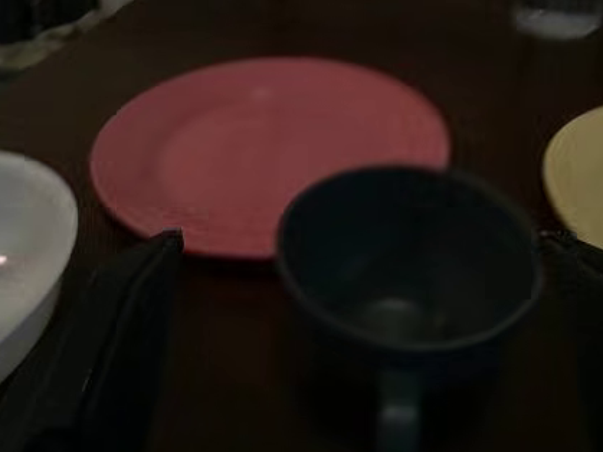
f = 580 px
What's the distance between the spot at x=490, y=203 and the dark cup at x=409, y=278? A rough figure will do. 5 cm
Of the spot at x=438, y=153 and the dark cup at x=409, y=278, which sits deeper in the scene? The spot at x=438, y=153
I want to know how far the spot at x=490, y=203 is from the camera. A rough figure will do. 23 cm
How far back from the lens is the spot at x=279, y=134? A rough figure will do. 36 cm
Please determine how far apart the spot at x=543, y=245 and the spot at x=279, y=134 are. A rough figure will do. 26 cm
